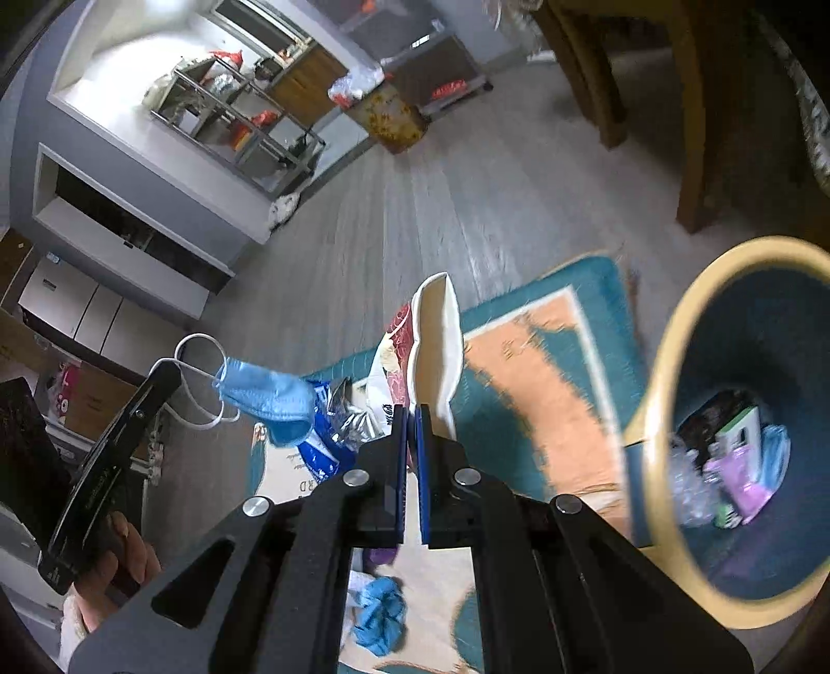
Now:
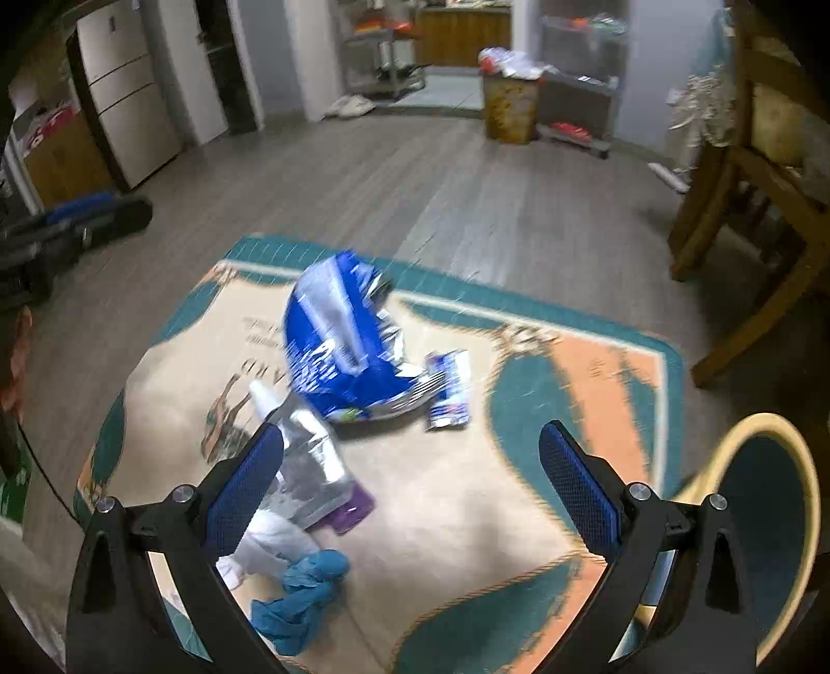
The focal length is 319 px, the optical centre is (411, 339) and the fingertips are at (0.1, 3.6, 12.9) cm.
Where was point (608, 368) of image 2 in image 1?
[519, 342]
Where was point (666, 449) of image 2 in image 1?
[607, 381]
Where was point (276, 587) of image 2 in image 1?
[354, 612]
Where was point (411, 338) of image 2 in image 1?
[380, 410]
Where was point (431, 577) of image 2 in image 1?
[453, 572]
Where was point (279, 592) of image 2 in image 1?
[356, 613]
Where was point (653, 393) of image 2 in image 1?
[574, 334]
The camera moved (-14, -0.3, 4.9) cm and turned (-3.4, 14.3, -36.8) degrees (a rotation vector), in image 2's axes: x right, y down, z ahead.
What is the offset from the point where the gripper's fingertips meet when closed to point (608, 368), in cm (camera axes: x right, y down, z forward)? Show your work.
Match in image 1: (519, 342)
Lens distortion: too large to triangulate
Depth by eye ~ 21.6 cm
Right of the camera ~ 15.4 cm
Down from the camera ~ 2.3 cm
From the fingertips = (right, down, depth) - fingertips = (15.4, 2.3, 21.6) - (0.1, 3.6, 12.9) = (15.3, -1.3, 8.7) cm
Would the fingertips close on that exact spot? no
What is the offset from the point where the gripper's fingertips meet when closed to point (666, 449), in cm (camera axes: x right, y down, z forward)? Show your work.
Match in image 1: (607, 381)
Lens distortion: too large to triangulate
Depth by eye ~ 17.0 cm
Right of the camera ~ 18.9 cm
Down from the camera ~ 8.2 cm
From the fingertips = (right, down, depth) - fingertips = (18.9, 8.2, 17.0) - (0.1, 3.6, 12.9) = (18.8, 4.6, 4.1) cm
Would the fingertips close on that exact spot? no
